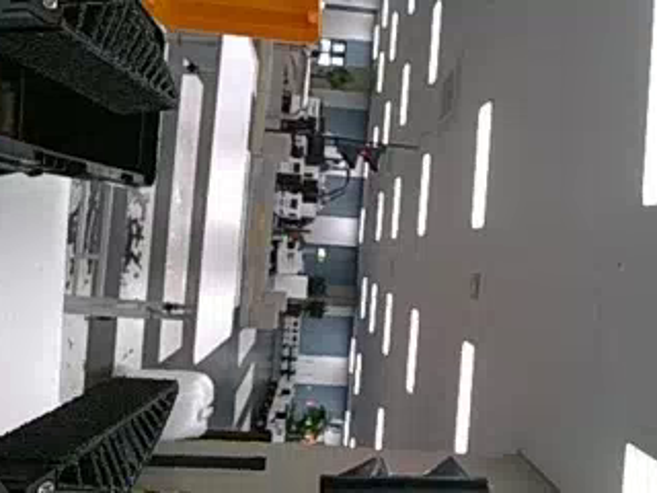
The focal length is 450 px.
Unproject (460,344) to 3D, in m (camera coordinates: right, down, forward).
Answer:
(1.428, 1.051, 4.736)

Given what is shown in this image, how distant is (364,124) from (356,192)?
1.636 meters

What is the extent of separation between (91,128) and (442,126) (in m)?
6.282

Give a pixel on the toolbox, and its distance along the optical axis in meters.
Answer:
[87,124], 0.501 meters

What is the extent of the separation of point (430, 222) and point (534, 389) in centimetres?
369.9

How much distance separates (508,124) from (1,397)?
421.4cm

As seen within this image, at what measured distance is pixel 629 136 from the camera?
7.635ft

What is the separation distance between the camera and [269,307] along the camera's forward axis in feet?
22.885

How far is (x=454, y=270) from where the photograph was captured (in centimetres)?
517.1

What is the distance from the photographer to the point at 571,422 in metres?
2.623

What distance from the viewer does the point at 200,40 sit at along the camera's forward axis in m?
1.573

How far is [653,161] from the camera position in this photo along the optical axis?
6.850 feet

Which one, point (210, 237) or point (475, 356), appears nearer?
point (210, 237)

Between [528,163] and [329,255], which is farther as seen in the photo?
[329,255]

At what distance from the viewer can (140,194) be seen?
2.718m

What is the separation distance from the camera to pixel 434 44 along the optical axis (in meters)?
6.944

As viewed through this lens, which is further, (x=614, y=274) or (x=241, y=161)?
(x=614, y=274)

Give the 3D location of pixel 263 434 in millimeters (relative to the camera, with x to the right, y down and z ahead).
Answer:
(-407, 1194, 2841)
